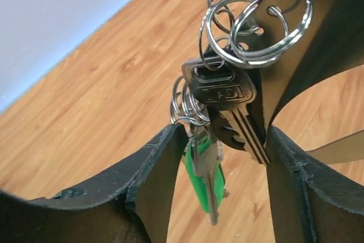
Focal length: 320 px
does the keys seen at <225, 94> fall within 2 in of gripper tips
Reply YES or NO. YES
